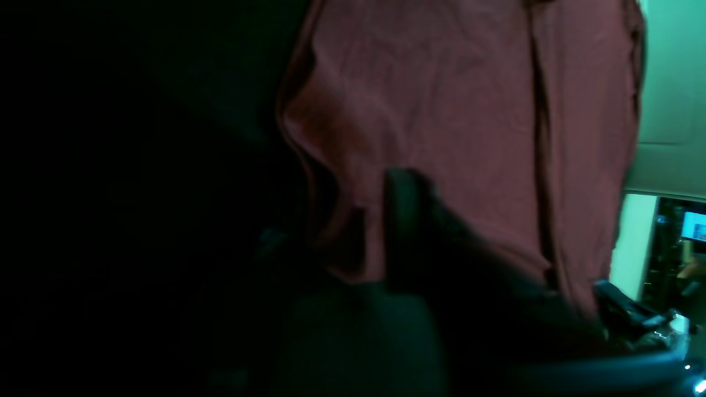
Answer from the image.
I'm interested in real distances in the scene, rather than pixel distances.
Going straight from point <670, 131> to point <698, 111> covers 5.4 cm.
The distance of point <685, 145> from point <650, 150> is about 5.2 cm.
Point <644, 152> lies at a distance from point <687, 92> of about 13.3 cm.
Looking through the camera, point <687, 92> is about 58.4 cm away.
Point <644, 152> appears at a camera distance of 62.1 cm.
